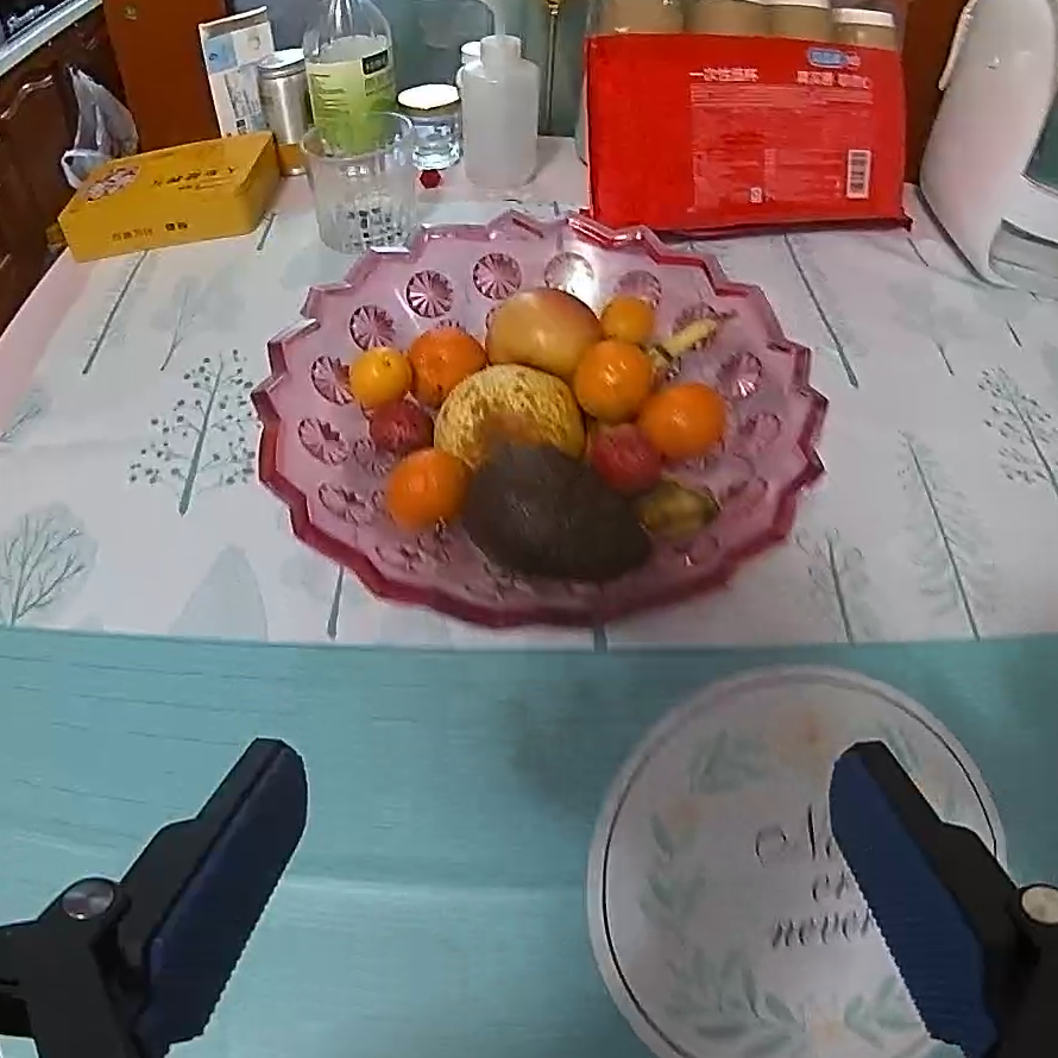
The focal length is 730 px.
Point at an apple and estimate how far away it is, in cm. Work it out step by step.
Location: (543, 332)
Opposite edges: (488, 318), (595, 342)
Apparent size = √((595 − 488)² + (342 − 318)²) = 110 px
Physical size ≈ 5.8 cm
Distance from the camera = focal length × physical size / apparent size = 730 × 5.8 / 110 = 38.5 cm
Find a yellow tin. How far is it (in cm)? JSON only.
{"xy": [172, 195], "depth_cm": 47.5}
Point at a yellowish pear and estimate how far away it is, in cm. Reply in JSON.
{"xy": [523, 415], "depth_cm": 33.3}
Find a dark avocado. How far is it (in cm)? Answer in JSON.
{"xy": [553, 516], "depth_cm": 29.2}
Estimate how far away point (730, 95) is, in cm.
43.4
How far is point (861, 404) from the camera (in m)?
0.438
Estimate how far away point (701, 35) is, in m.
0.403
